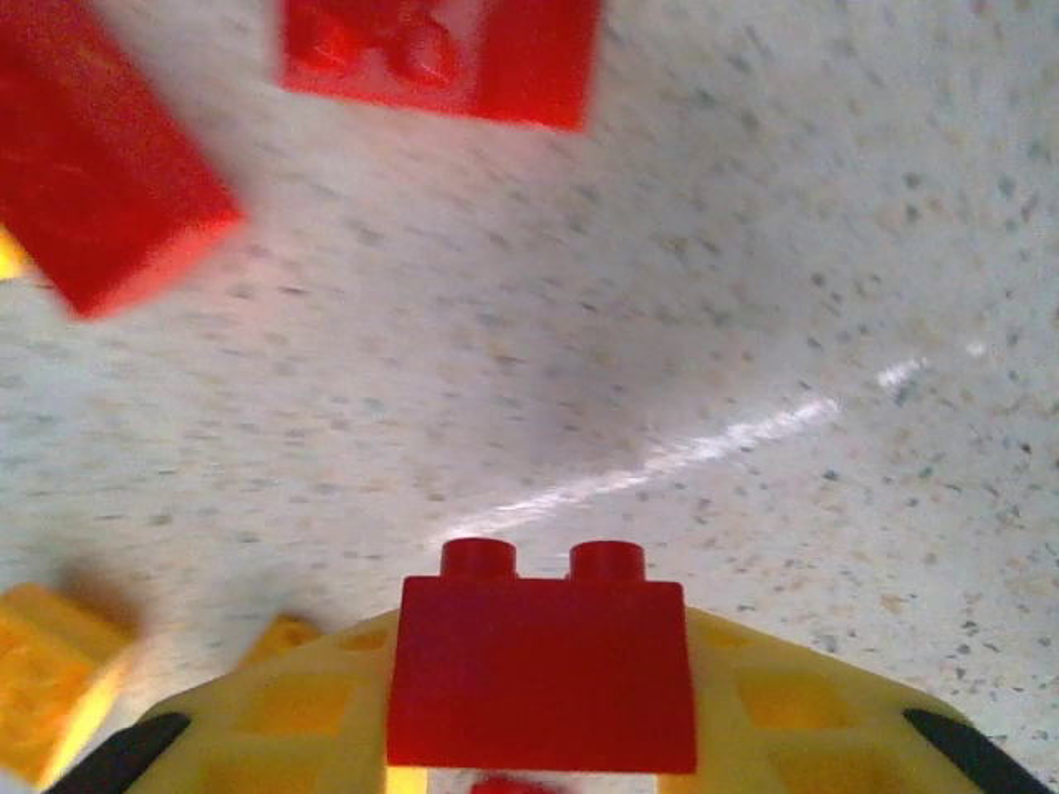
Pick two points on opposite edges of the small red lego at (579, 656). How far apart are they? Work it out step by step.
Physical size ~ 3.1 cm
Edges: (396, 651), (689, 659)
Apparent size = sqrt((689 - 396)**2 + (659 - 651)**2) = 293 px
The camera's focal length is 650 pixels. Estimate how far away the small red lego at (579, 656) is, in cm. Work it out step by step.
Depth = focal length * physical size / apparent size = 650 * 3.1 / 293 = 6.9 cm
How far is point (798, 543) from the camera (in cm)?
13.7
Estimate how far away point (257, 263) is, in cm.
13.3
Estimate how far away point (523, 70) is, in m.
0.096
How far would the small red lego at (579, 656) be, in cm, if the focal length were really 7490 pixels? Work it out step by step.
Depth = focal length * physical size / apparent size = 7490 * 3.1 / 293 = 79.2 cm
